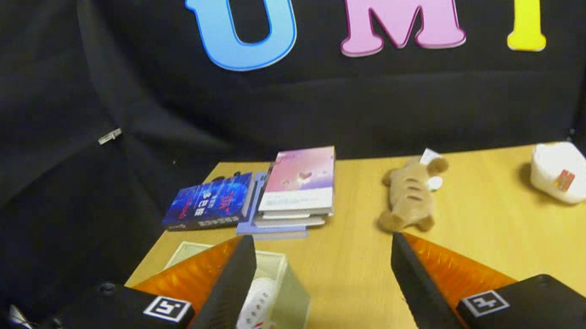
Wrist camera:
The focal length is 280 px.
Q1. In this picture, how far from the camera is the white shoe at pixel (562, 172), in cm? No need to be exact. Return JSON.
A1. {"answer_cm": 39}

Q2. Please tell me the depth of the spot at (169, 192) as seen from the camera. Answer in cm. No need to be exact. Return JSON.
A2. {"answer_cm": 110}

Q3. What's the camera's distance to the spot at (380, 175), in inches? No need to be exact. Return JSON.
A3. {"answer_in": 30}

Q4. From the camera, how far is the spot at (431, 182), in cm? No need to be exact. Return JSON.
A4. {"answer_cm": 62}

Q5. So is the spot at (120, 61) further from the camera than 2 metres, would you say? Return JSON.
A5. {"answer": false}

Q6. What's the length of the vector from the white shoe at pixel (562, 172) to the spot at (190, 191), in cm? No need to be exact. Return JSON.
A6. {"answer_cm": 97}

